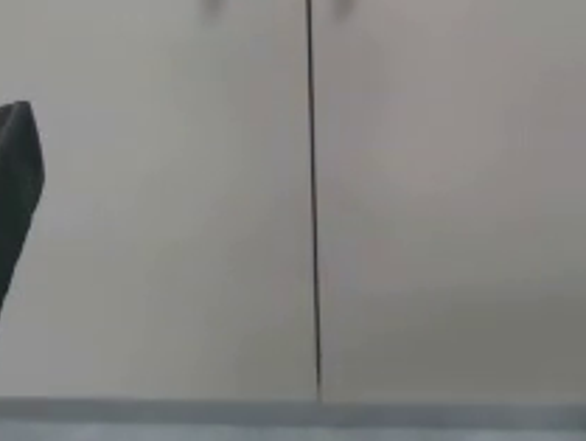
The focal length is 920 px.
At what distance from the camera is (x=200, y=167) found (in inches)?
25.67

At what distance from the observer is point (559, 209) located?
0.666 m

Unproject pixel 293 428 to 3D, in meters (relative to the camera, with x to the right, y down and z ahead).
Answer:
(0.000, 0.208, 0.940)

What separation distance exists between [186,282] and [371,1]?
0.942 feet

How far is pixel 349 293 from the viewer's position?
2.420ft

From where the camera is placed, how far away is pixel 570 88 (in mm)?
593

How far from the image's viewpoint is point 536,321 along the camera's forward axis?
754mm

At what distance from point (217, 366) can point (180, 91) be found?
0.945ft

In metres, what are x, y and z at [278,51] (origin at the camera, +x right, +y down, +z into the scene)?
(-0.009, -0.108, 0.584)

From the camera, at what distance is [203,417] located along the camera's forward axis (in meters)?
0.940

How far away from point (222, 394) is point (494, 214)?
307 mm

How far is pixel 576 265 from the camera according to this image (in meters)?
0.705

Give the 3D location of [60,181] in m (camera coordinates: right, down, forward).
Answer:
(-0.167, -0.029, 0.663)

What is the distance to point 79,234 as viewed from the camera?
2.305ft

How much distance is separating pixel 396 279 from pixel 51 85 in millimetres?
300

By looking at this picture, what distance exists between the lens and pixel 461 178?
0.651 m
